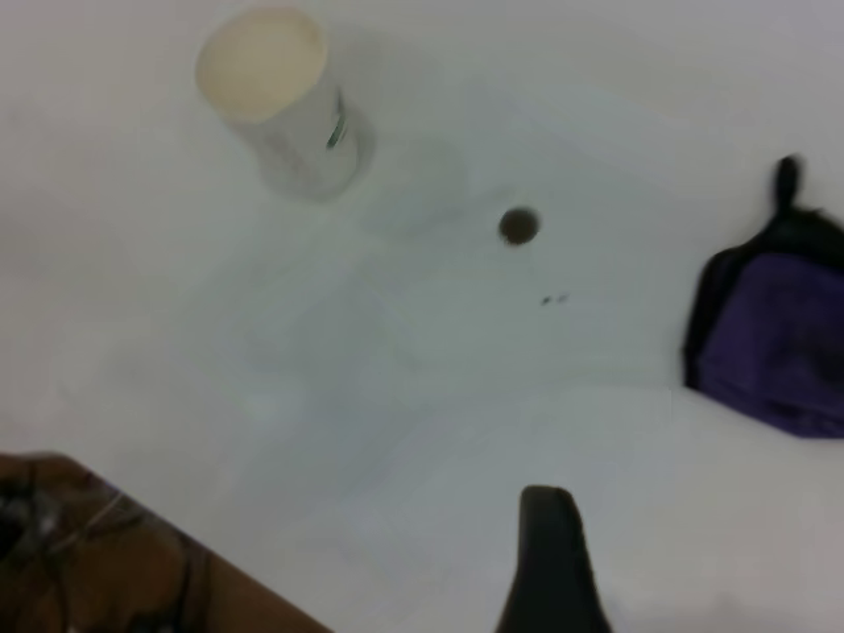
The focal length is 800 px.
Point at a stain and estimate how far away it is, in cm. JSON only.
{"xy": [517, 224], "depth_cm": 55.2}
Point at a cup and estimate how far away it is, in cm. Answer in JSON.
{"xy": [284, 99], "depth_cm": 50.8}
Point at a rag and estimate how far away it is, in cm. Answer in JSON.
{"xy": [772, 336], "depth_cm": 46.5}
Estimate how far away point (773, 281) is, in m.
0.48
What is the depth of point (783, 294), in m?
0.47
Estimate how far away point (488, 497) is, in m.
0.48
